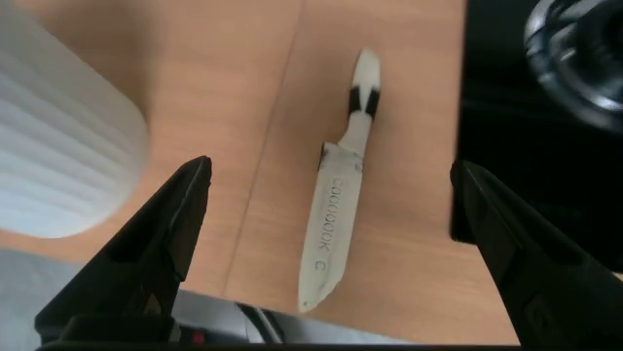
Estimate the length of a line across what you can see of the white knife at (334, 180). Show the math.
True span ≈ 4.5 cm
Edge pixels: (316, 177), (360, 186)
Span in pixels = √((360 − 316)² + (186 − 177)²) = 45 px
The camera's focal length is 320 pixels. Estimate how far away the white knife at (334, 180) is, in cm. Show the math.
Distance = focal length × true span ÷ span in pixels = 320 × 4.5 ÷ 45 = 32.0 cm
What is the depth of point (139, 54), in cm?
40.3
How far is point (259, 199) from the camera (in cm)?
33.4
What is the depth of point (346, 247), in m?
0.30
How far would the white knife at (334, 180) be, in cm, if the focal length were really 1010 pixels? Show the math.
Distance = focal length × true span ÷ span in pixels = 1010 × 4.5 ÷ 45 = 101.0 cm
